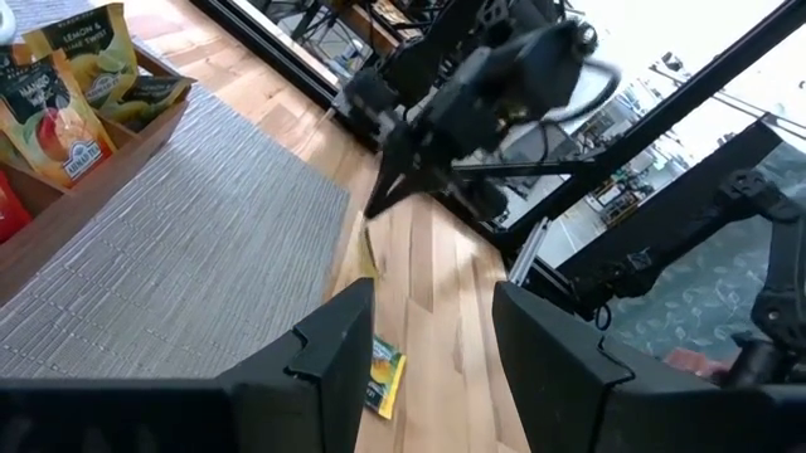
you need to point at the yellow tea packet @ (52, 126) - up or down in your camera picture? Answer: Up
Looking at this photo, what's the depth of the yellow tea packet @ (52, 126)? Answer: 24.1 cm
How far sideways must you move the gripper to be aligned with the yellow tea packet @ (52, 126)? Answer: Left 22.1 cm
